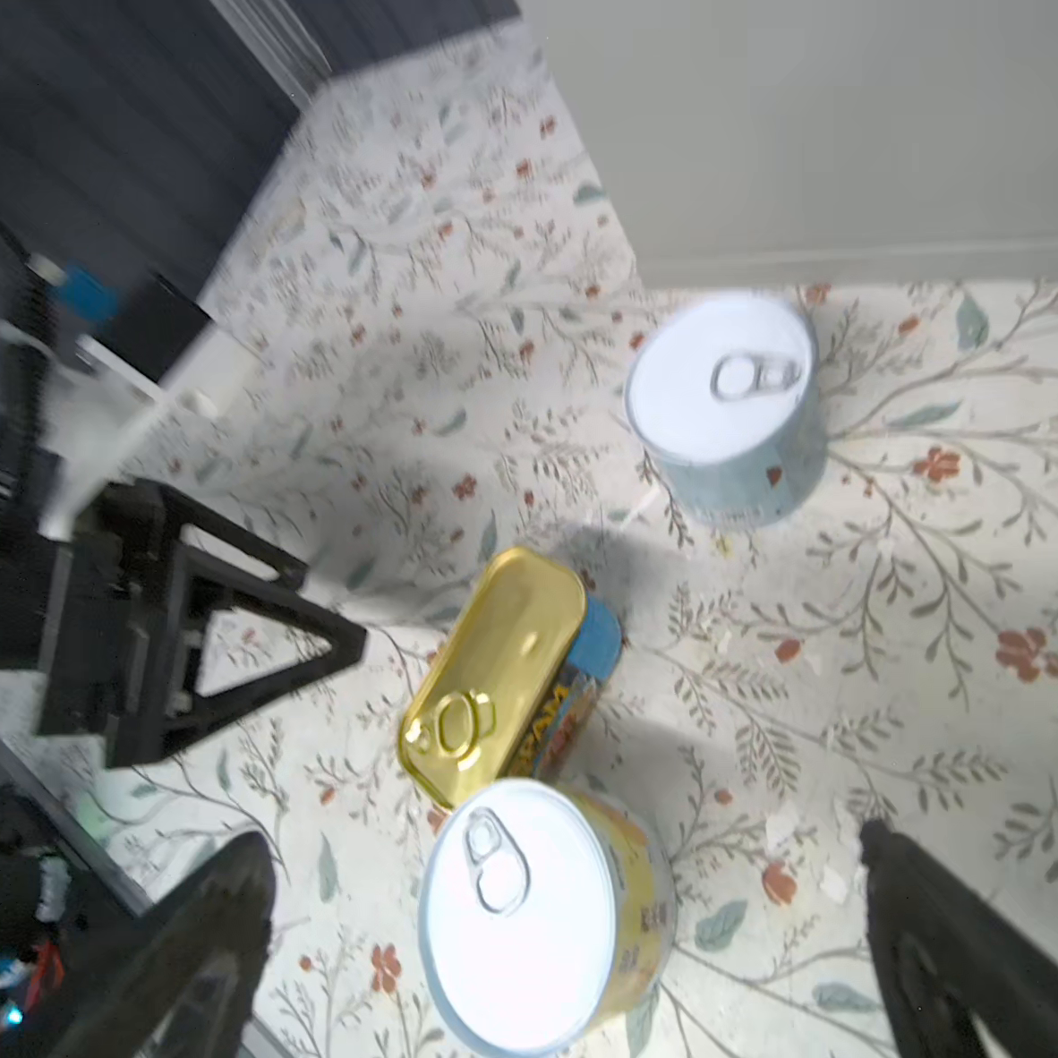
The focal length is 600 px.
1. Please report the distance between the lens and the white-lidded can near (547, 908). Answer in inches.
About 7.6in.
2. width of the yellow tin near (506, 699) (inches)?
About 2.7in.
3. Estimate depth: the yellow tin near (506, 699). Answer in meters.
About 0.241m.
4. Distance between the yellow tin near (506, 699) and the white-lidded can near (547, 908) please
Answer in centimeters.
About 7.2cm.
